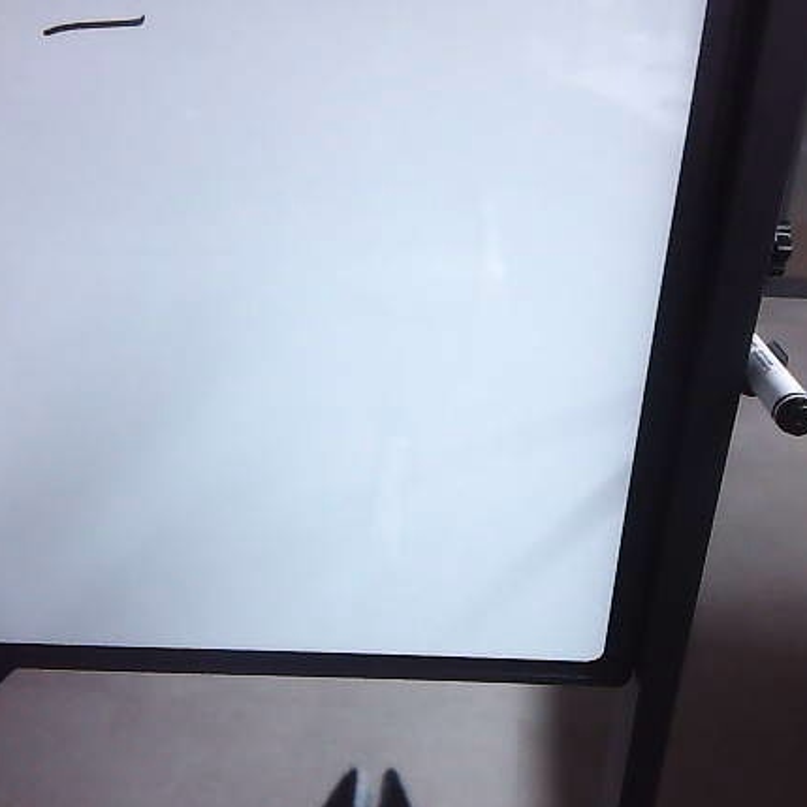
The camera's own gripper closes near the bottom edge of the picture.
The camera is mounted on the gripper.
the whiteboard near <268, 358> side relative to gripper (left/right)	Left
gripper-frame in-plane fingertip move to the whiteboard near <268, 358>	Left by 3.1 in, down by 3.2 in
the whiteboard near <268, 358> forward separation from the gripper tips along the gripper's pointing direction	11.1 in
